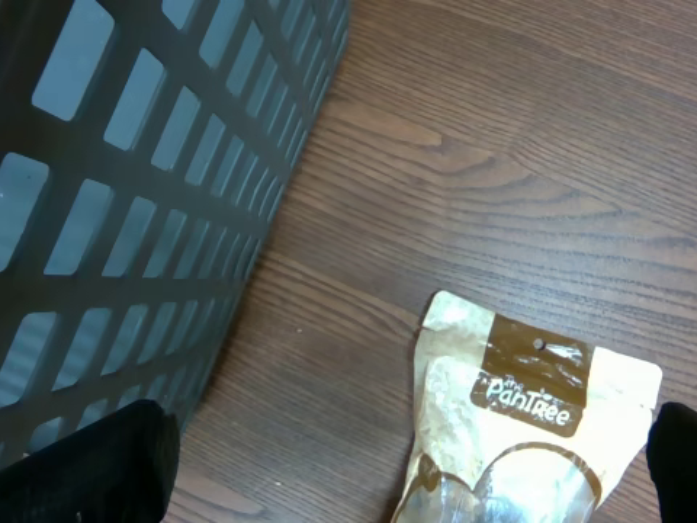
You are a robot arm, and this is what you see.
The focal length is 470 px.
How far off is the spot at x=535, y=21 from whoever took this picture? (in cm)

32.9cm

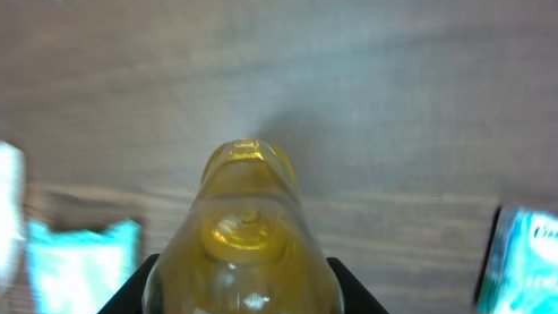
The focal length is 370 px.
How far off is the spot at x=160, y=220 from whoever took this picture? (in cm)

27.5cm

